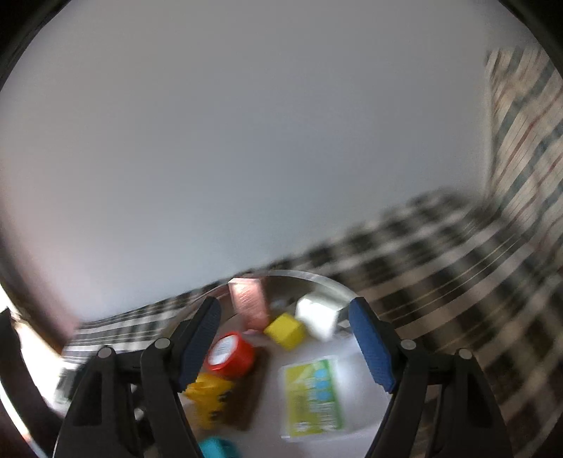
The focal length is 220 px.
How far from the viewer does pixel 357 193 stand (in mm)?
336

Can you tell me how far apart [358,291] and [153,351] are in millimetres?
247

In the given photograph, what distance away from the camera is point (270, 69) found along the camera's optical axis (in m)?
0.224

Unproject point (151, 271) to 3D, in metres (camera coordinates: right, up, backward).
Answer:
(-0.273, -0.058, -0.386)

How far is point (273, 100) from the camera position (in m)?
0.250

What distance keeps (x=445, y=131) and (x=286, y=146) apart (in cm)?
30.2

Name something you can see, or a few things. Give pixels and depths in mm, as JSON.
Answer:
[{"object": "yellow cube", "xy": [285, 330], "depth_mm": 219}, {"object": "green card", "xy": [313, 398], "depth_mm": 145}, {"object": "white block", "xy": [318, 315], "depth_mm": 211}, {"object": "copper box", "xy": [248, 299], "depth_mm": 241}]

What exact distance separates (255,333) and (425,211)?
0.338 meters

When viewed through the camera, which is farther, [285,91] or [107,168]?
[107,168]

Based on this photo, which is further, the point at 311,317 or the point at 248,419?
the point at 311,317

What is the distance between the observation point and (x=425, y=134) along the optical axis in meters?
0.281

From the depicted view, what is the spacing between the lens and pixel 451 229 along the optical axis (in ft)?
0.863

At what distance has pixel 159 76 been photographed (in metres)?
0.204

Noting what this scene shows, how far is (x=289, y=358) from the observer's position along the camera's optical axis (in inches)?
8.41

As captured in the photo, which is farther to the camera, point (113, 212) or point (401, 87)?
point (113, 212)

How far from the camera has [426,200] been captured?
0.336m

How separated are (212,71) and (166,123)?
101 mm

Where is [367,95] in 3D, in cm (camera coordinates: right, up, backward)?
(12.4, 21.8, -24.8)
